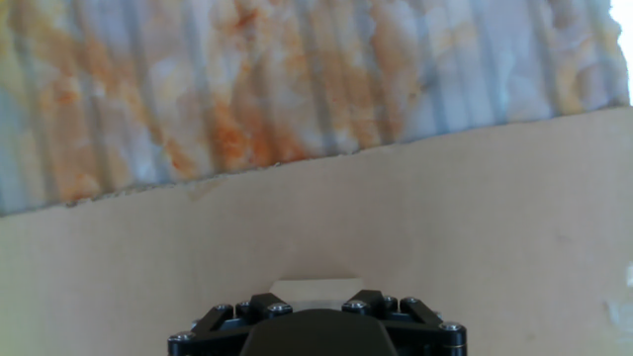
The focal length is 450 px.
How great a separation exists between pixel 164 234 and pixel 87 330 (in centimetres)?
8.5

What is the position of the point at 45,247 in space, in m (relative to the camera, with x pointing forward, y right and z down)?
(0.312, -0.192, 0.044)

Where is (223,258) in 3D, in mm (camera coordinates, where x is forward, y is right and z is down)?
(311, -68, 52)

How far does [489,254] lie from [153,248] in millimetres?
232

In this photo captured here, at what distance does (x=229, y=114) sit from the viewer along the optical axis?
0.32 m

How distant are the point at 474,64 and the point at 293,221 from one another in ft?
0.55

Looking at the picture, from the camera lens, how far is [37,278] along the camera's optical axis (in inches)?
12.29

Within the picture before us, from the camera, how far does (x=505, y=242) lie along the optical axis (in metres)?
0.31

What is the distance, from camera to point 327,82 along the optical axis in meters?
0.32

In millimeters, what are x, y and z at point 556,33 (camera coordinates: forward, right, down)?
(314, 165, -106)

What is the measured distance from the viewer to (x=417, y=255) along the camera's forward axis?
30.9 cm

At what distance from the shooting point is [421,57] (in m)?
0.32

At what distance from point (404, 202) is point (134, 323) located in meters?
0.20

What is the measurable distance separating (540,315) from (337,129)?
190mm

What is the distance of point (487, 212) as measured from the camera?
30.9 centimetres

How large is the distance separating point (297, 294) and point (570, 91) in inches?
9.27

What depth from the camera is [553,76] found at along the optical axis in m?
0.31

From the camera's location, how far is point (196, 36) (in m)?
0.32
